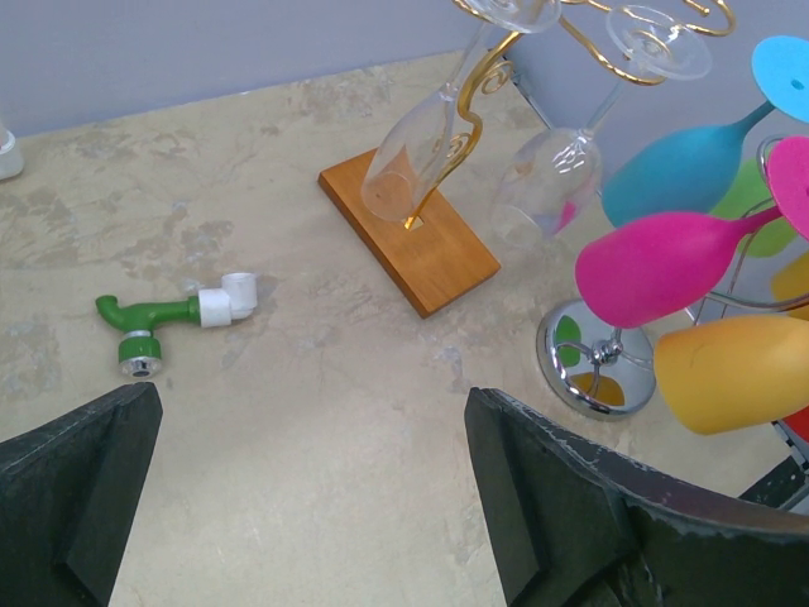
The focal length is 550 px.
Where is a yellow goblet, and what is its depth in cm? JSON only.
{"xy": [746, 367], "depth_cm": 36.7}
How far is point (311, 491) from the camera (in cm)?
50.5
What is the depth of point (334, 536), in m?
0.493
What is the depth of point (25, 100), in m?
0.572
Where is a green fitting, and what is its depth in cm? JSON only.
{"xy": [135, 319], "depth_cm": 51.0}
